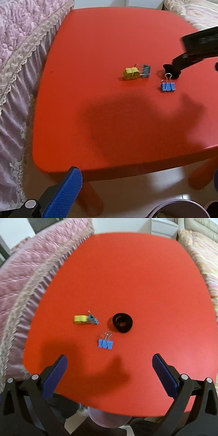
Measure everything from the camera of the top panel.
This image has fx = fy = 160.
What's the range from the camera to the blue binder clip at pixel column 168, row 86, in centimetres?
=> 28.8 centimetres.
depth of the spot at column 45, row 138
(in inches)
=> Somewhere near 8.9 inches.
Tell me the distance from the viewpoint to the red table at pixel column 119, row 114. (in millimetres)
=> Depth: 252 millimetres.
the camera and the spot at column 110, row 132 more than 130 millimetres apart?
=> Yes
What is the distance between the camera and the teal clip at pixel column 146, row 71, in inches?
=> About 11.9 inches.
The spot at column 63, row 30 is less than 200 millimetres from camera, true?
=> No
